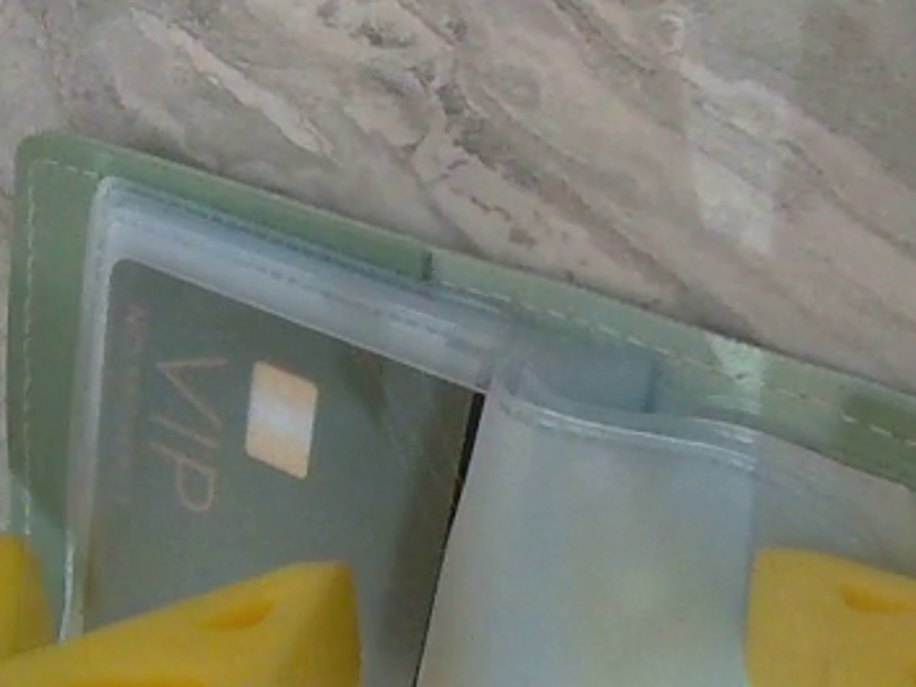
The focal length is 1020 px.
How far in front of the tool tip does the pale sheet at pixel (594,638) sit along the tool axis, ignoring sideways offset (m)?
0.007m.
